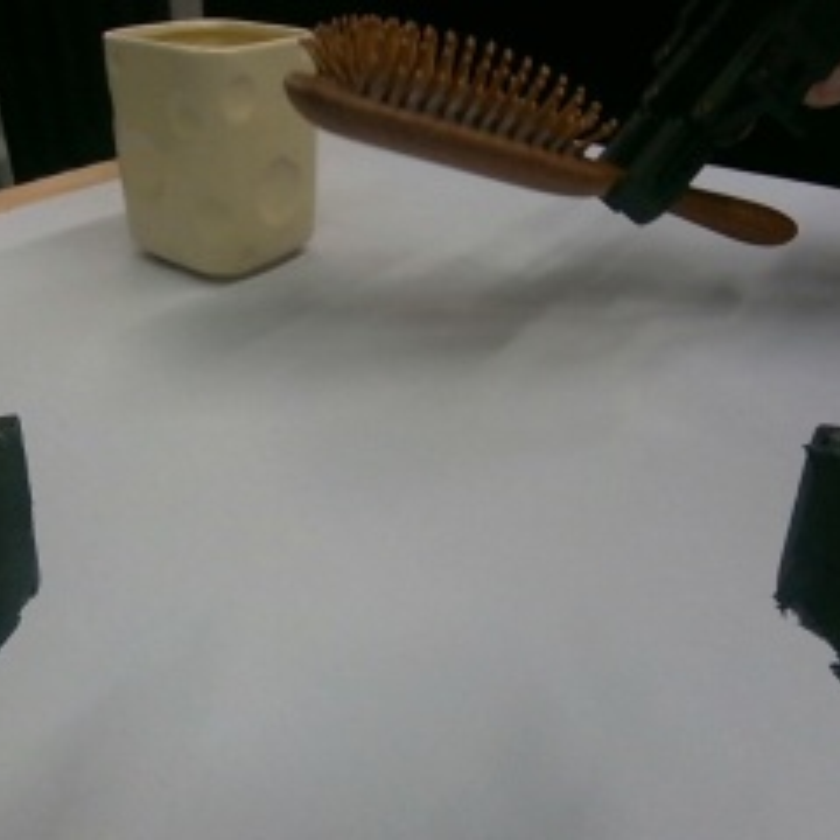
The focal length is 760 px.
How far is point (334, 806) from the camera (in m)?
0.167
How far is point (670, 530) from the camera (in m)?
0.245
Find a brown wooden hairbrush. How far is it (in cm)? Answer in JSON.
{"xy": [425, 96], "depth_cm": 29.3}
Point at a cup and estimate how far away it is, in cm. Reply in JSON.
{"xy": [215, 141], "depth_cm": 34.4}
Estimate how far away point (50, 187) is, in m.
0.579
